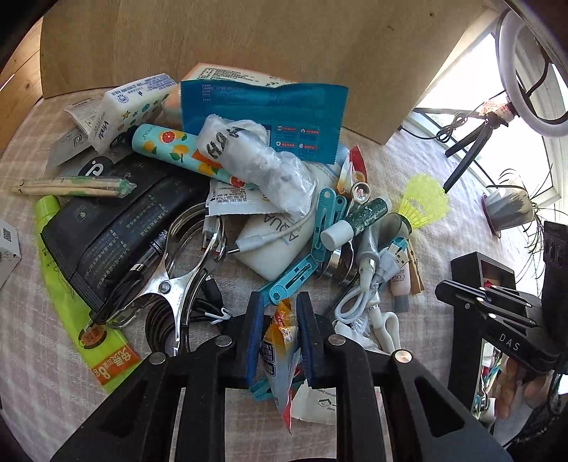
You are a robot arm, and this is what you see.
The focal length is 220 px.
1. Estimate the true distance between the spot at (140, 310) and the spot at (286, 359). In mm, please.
103 mm
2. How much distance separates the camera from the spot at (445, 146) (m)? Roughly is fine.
0.37 m
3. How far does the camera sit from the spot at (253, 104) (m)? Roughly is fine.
0.13 m
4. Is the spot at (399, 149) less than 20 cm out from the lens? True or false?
False
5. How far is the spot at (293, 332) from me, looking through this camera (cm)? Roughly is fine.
10 cm
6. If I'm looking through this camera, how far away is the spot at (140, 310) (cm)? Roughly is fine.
12 cm
